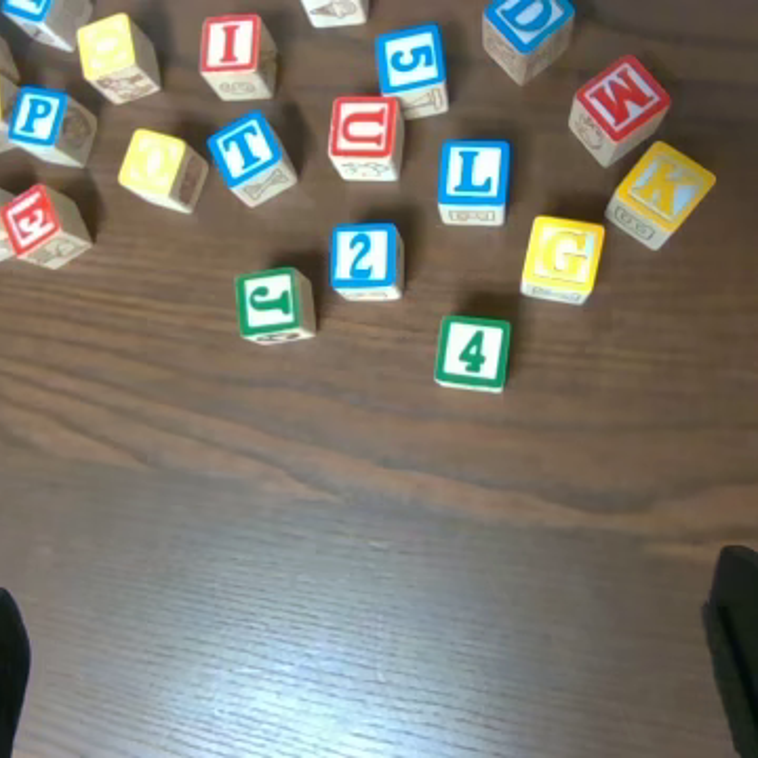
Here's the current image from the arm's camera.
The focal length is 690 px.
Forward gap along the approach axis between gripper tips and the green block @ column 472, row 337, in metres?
0.210
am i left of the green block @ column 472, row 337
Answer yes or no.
Yes.
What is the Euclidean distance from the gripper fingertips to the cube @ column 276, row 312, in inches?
9.4
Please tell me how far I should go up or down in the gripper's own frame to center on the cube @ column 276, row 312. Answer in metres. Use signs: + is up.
-0.036
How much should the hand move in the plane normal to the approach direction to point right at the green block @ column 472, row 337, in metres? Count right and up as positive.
0.056, -0.039
